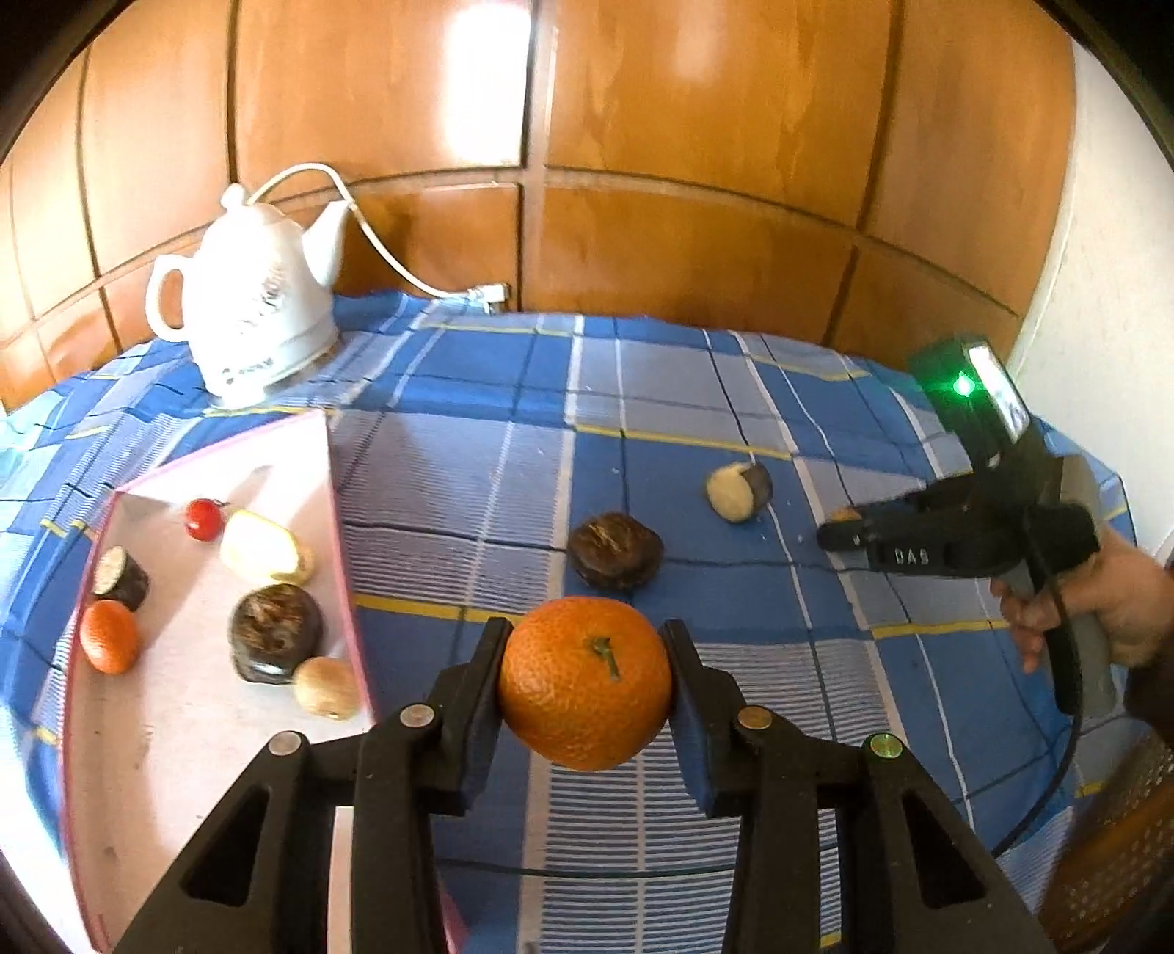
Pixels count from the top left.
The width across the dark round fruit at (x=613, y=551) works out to 4.4 cm.
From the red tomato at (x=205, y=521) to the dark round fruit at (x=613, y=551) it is 23.8 cm.
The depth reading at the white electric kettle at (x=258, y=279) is 25.9 cm.
